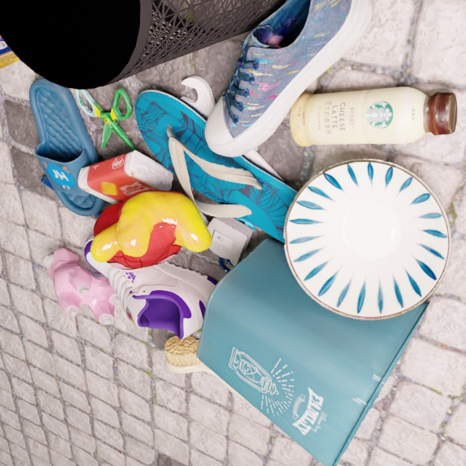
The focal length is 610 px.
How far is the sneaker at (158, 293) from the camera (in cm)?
92.0
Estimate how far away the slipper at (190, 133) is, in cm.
75.4
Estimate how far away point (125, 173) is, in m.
0.82
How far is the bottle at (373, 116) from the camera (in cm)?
62.0
